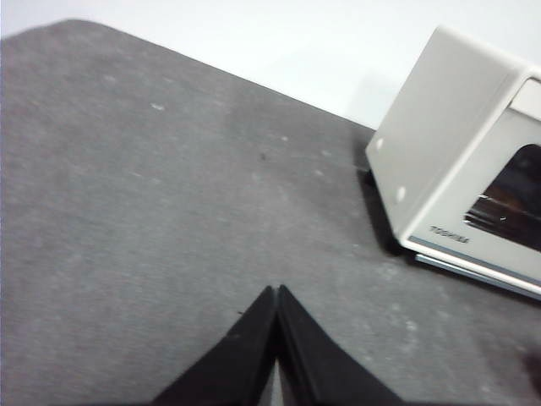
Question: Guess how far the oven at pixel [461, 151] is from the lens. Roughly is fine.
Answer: 321mm.

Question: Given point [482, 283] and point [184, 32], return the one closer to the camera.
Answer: Point [482, 283].

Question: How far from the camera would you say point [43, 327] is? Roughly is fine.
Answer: 210mm.

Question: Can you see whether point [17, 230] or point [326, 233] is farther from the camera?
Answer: Point [326, 233].

